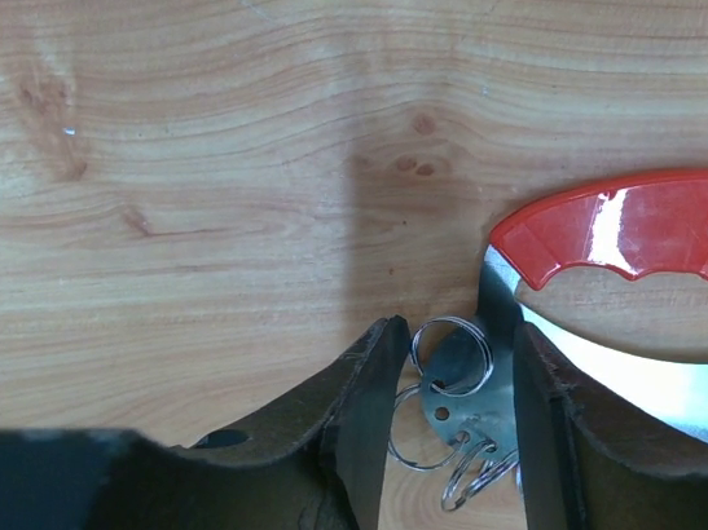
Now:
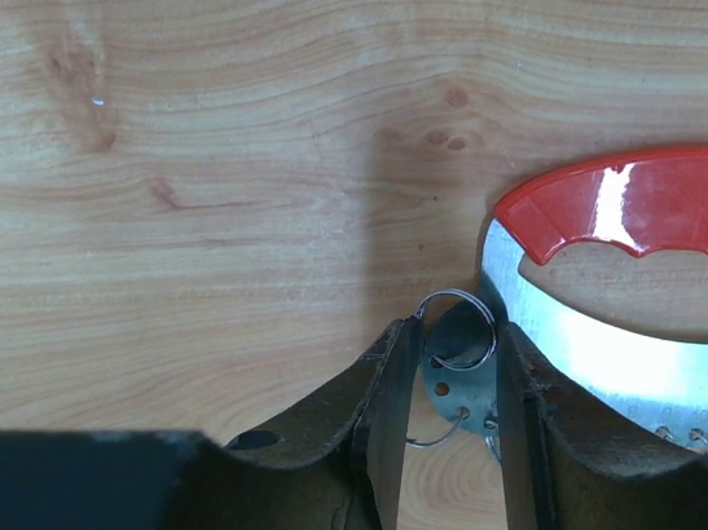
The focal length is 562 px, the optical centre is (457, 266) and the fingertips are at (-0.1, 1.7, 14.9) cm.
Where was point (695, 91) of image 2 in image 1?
[658, 116]
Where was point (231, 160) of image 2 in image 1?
[202, 188]
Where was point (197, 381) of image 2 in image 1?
[171, 406]
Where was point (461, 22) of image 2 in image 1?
[427, 52]
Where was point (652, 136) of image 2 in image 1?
[618, 160]
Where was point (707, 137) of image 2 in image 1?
[673, 161]
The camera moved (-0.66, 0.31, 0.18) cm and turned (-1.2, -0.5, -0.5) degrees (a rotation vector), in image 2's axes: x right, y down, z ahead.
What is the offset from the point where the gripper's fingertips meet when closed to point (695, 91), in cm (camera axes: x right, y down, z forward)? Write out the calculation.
Same point in image 1: (658, 116)
Lens distortion: small
With the camera's turn undone = (658, 116) rotated by (1.2, 0.5, 0.5) degrees = (666, 105)
Disparity in x = 666 − 695 = -29 px
Pixels from centre = 666 − 457 = 209 px
Depth = (focal length × move right − pixels from centre × move ahead) / disparity = (562 × (-0.66) − 209 × 0.18) / (-29) = (-370.92 − 37.62) / (-29) = -408.54 / (-29) = 14.1 cm
Right of the camera = (x − centre x) × depth / focal length = (695 − 457) × 14.1 / 562 = 6.0 cm
Down from the camera = (y − centre y) × depth / focal length = (91 − 266) × 14.1 / 562 = -4.4 cm
Offset = (right, down, depth) − fingertips = (6.0, -4.4, 14.1) − (-0.1, 1.7, 14.9) = (6.1, -6.1, -0.8) cm
Between the fingers? no
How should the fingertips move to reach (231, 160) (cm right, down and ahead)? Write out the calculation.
Same point in image 1: (202, 188)
Lens distortion: small
With the camera's turn undone = (202, 188) rotated by (1.2, 0.5, 0.5) degrees = (208, 174)
Disparity in x = 208 − 231 = -23 px
Pixels from centre = 208 − 457 = -249 px
Depth = (focal length × move right − pixels from centre × move ahead) / disparity = (562 × (-0.66) − (-249) × 0.18) / (-23) = (-370.92 − (-44.82)) / (-23) = -326.1 / (-23) = 14.2 cm
Right of the camera = (x − centre x) × depth / focal length = (231 − 457) × 14.2 / 562 = -5.7 cm
Down from the camera = (y − centre y) × depth / focal length = (160 − 266) × 14.2 / 562 = -2.7 cm
Offset = (right, down, depth) − fingertips = (-5.7, -2.7, 14.2) − (-0.1, 1.7, 14.9) = (-5.6, -4.4, -0.7) cm
Between the fingers? no
